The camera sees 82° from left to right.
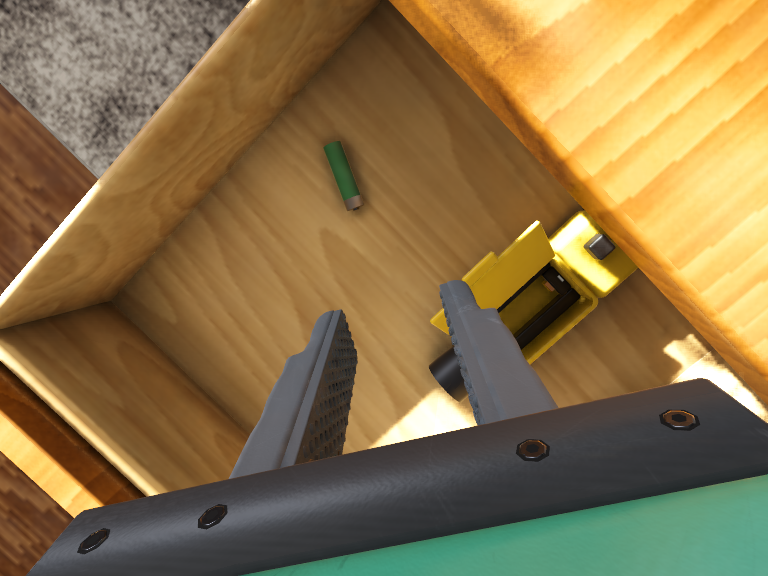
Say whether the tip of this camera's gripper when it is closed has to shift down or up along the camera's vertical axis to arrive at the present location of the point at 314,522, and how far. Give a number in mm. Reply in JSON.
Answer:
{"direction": "down", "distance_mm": 19}

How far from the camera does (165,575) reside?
61 mm

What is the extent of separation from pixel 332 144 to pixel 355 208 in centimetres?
4.8

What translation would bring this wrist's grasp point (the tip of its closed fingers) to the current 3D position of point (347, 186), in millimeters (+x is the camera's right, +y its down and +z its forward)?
(-32, -88, 133)

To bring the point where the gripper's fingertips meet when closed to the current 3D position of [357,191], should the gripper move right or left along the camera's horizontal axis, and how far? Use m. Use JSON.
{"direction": "left", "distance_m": 0.025}

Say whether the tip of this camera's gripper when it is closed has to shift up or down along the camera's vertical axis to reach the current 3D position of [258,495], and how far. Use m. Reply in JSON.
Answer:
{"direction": "down", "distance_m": 0.019}

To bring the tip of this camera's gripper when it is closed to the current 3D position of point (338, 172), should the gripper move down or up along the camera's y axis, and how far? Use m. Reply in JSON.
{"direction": "up", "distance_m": 0.098}

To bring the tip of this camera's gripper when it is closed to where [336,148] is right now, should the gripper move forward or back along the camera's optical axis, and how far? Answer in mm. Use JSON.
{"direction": "forward", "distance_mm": 130}

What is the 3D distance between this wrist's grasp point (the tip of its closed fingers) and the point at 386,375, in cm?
17.5

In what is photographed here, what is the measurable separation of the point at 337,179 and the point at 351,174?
1.1 cm

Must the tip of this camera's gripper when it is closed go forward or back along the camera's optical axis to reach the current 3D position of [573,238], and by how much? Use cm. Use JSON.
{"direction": "forward", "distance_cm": 10.6}

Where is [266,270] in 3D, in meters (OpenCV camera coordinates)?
(-0.092, -0.014, 0.345)

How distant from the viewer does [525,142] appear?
166mm

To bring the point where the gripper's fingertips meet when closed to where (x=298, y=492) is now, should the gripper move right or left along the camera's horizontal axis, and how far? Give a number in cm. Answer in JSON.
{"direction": "left", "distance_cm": 1.9}

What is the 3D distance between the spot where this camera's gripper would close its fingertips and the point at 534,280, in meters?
0.169

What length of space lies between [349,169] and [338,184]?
0.013 metres

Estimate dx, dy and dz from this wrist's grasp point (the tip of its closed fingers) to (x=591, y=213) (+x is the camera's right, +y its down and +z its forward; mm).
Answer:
(74, -43, -17)

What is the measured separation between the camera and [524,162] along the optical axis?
1.051ft

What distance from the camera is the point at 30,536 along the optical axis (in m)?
0.734

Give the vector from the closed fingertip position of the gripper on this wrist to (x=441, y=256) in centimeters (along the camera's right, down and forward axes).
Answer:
(3.8, -3.8, 14.9)
